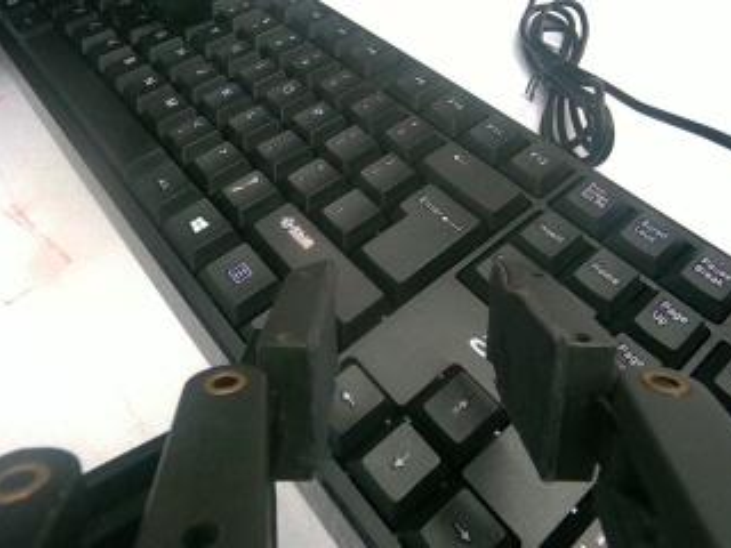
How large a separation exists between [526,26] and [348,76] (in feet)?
0.363

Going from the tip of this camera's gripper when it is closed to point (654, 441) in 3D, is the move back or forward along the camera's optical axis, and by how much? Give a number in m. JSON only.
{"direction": "back", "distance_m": 0.055}

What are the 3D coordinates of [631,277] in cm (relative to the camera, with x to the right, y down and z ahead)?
(7.3, 0.1, 13.4)

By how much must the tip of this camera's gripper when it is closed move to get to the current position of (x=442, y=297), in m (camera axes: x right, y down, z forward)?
(0.012, 0.000, 0.025)

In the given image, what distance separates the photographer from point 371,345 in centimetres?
13.0

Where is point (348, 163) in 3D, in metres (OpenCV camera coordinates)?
(-0.006, -0.036, 0.164)

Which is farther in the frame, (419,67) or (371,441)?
(419,67)

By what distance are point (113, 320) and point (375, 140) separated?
10.5 centimetres

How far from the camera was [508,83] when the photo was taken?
0.226 metres

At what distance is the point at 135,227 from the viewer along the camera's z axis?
0.160 m

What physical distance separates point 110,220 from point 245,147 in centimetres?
5.6

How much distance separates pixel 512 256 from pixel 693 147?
118 mm

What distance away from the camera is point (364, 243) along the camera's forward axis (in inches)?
5.91

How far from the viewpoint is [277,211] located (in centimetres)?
15.3

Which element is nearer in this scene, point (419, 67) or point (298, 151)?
point (298, 151)

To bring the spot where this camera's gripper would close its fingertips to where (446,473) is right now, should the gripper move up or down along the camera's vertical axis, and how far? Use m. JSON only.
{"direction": "down", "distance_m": 0.039}

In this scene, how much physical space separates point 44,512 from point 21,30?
251 mm

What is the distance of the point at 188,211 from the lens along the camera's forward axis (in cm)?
15.6

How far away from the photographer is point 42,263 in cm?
16.9

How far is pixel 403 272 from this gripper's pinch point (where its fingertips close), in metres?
0.027

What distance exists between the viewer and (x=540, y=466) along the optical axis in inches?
3.05

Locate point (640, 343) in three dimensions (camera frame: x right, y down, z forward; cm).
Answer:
(7.1, 1.8, 12.8)

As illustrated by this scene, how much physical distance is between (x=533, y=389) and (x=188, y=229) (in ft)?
0.371

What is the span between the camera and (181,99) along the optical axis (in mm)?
188

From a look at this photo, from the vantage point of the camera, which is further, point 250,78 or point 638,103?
point 250,78

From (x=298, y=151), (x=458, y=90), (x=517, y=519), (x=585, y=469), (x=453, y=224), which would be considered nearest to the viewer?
(x=585, y=469)

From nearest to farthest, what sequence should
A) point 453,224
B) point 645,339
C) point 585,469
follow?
point 585,469 → point 645,339 → point 453,224
